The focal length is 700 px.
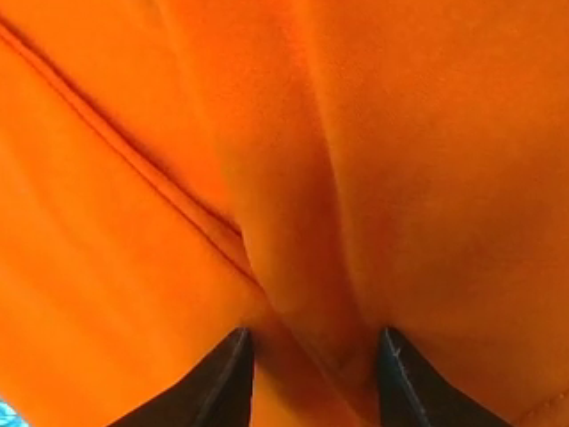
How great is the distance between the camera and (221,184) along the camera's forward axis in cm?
14.8

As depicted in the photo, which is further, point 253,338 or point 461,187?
point 253,338

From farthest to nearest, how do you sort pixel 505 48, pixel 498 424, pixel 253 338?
pixel 253 338 → pixel 505 48 → pixel 498 424

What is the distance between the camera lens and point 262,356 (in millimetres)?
154

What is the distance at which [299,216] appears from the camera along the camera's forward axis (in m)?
0.14

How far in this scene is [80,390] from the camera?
7.44 inches

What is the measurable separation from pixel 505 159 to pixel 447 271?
0.03 meters

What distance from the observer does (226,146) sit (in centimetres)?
14.0

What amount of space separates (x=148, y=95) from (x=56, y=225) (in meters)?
0.04

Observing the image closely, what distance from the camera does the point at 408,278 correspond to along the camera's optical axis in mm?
137

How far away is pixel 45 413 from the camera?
7.68 inches

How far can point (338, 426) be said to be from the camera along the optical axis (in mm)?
155

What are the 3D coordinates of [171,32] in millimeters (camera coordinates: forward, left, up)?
(138, 22, 35)

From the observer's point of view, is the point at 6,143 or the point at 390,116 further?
the point at 6,143

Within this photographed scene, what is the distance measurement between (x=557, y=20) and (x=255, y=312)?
83mm

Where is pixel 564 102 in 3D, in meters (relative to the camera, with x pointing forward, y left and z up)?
(0.116, -0.047, 0.019)

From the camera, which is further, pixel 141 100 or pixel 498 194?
pixel 141 100

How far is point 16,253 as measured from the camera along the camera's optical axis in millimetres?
180

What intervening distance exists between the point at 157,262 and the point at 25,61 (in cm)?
5.3

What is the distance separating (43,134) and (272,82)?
0.189ft

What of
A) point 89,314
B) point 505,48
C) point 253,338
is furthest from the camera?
point 89,314

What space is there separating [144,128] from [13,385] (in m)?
0.09

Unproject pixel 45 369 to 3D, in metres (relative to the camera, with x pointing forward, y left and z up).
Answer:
(0.193, 0.066, -0.043)
